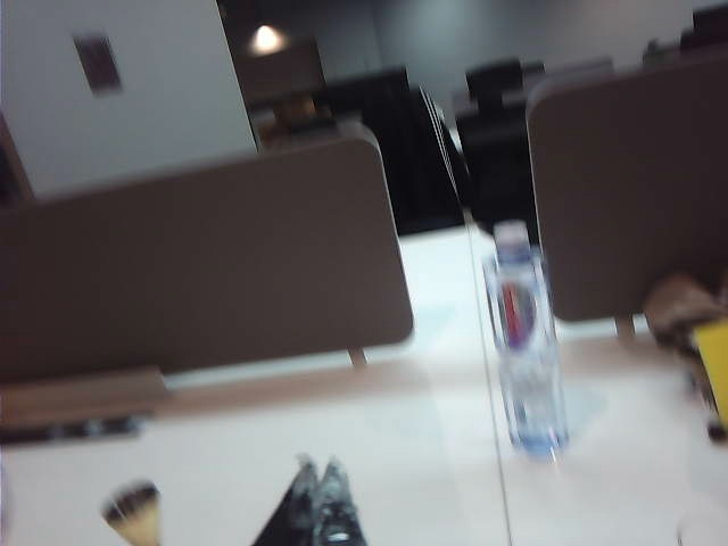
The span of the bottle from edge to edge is 2 inches.
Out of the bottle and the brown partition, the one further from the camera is the brown partition.
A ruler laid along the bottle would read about 10 inches.
